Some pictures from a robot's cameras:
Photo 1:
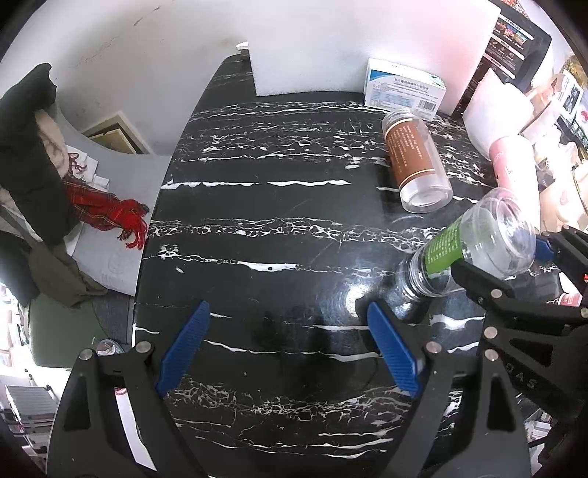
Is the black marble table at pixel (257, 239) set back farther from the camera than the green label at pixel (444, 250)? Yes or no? yes
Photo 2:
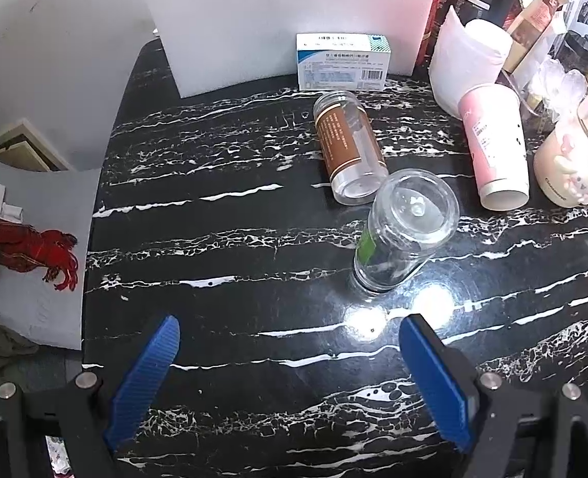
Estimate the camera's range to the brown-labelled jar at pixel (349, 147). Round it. ~30 cm
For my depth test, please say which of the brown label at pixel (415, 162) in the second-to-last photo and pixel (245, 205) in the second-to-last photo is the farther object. pixel (245, 205) in the second-to-last photo
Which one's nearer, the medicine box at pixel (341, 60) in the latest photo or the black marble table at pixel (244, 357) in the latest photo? the black marble table
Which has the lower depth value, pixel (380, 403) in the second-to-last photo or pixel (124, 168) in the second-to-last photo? pixel (380, 403) in the second-to-last photo
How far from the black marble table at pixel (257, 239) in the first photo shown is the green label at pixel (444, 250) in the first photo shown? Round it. ~18 cm
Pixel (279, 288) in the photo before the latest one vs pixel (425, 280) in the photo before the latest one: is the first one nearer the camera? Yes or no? no
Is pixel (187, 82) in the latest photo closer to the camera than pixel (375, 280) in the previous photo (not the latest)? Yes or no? no
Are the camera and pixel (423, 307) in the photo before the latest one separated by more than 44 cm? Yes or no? no
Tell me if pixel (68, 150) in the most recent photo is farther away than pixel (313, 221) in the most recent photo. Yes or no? yes
